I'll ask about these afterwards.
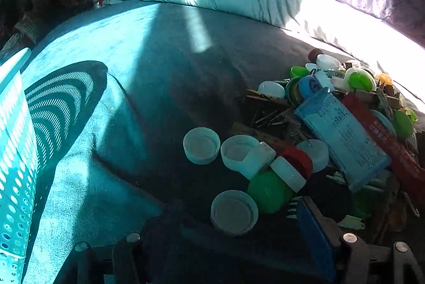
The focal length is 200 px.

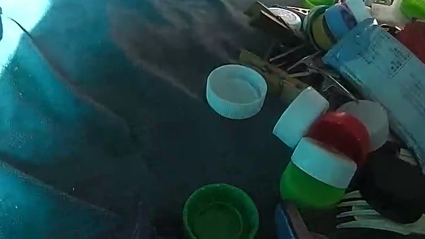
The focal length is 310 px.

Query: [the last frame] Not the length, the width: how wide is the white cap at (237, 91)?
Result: 0.032 metres.
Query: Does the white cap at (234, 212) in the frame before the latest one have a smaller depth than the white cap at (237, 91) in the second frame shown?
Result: Yes.
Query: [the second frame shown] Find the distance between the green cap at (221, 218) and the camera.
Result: 0.122 metres.
